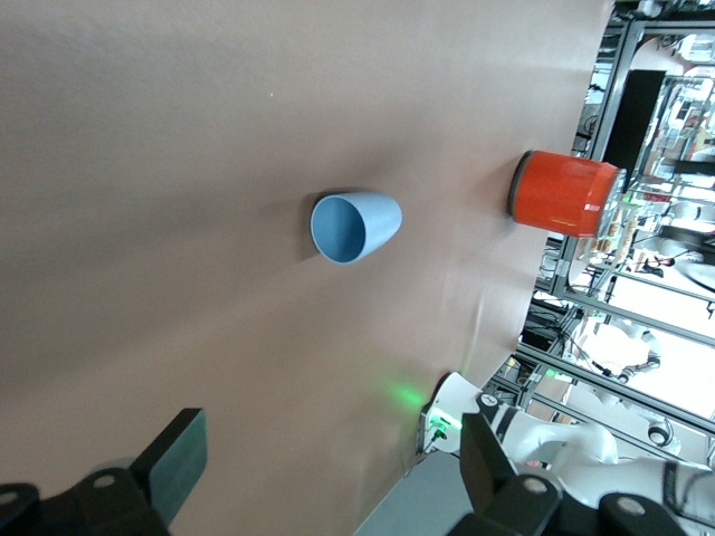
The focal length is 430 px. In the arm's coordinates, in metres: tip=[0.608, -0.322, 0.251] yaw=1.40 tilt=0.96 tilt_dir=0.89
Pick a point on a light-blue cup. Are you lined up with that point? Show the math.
Light-blue cup: at (351, 223)
Going straight down, the gripper lands at: (65, 258)
Offset right in the image ≈ 0.288 m
Offset up in the image ≈ -0.065 m (as if seen from straight overhead; perspective puts the point's pixel above the landing spot)
Image right, in the arm's axes = (cos(yaw), sin(yaw)) = (cos(1.40), sin(1.40)) = (0.170, 0.985)
Image up, in the arm's axes = (-sin(yaw), cos(yaw)) = (-0.985, 0.170)
Move = offset right × image right + offset up × image up = 0.288 × (0.170, 0.985) + (-0.065) × (-0.985, 0.170) = (0.113, 0.273) m
Goal = tip + move = (0.608, -0.322) + (0.113, 0.273) = (0.721, -0.049) m
Length of the move = √(0.113² + 0.273²) = 0.295 m
Lined up (within 0.02 m)? 0.295 ≥ 0.02, so no
